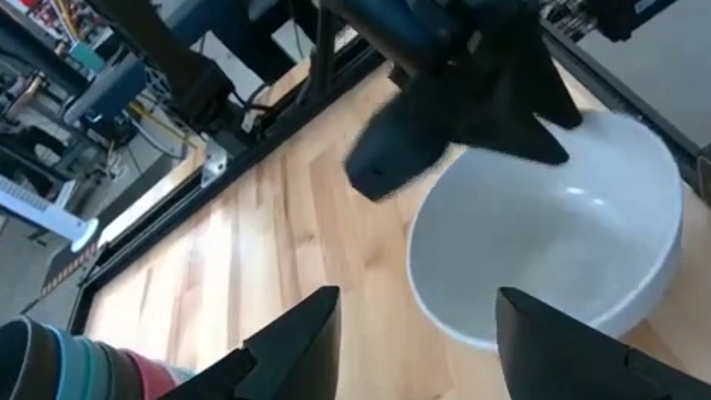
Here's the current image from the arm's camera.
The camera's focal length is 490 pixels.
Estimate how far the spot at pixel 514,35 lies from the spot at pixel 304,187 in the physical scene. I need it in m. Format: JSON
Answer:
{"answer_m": 0.351}
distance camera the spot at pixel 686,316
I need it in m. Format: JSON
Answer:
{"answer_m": 0.248}
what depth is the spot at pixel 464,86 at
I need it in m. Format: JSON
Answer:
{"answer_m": 0.226}
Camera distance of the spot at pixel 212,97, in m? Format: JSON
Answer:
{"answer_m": 0.624}
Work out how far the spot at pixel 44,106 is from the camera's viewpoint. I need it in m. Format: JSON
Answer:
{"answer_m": 4.183}
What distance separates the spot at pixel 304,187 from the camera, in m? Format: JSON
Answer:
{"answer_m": 0.566}
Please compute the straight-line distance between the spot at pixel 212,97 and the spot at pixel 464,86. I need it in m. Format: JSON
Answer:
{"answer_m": 0.465}
